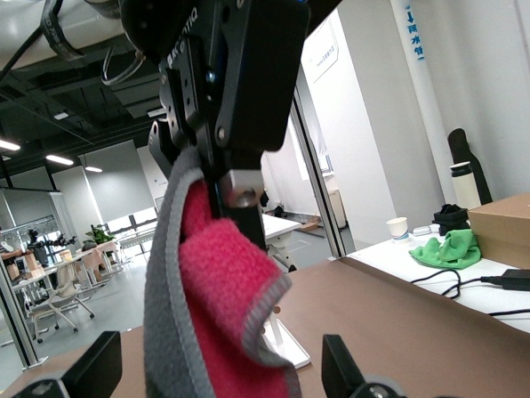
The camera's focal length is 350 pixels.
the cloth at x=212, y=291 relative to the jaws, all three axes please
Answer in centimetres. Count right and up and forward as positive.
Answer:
(-0.3, 3.2, -2.3)
